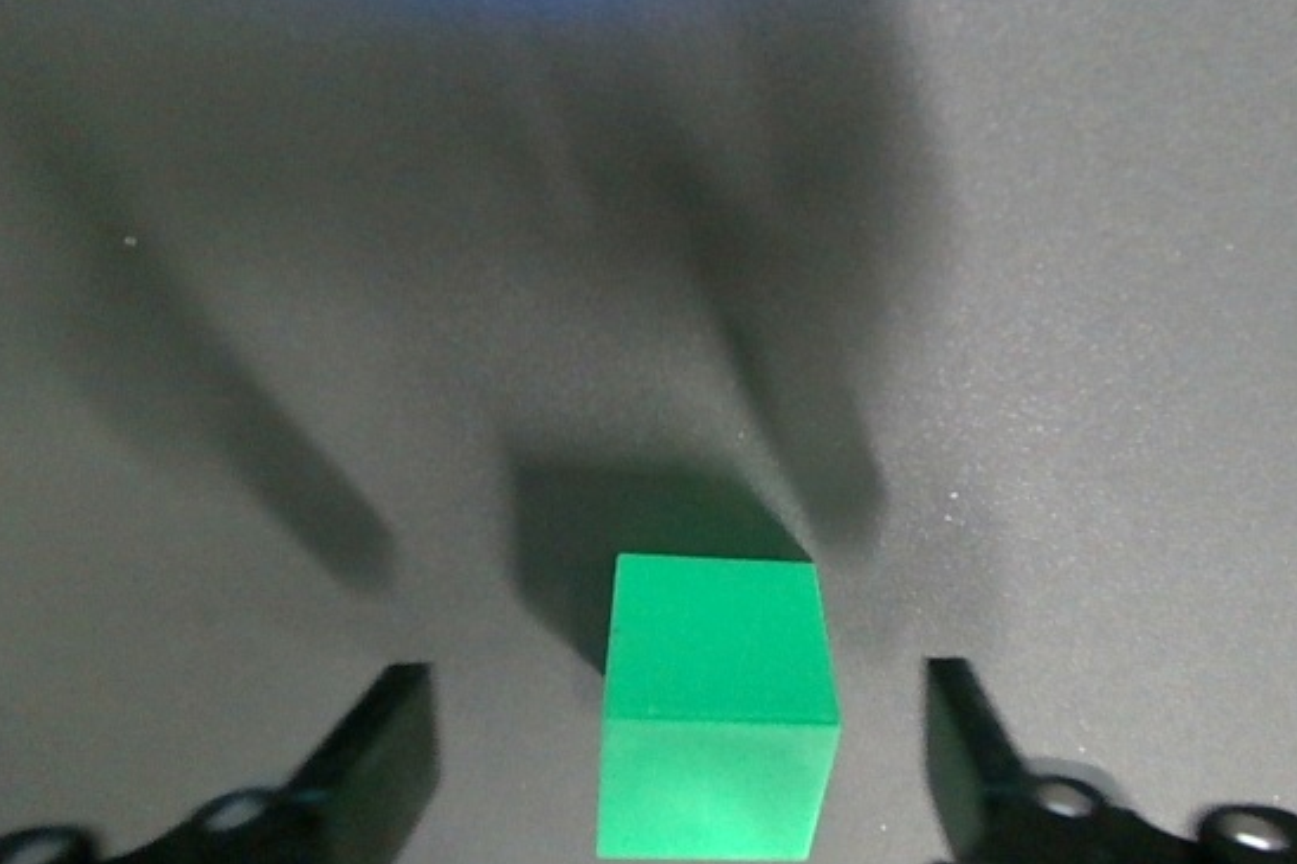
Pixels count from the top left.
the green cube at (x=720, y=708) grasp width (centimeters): 3
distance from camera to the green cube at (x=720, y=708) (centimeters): 13
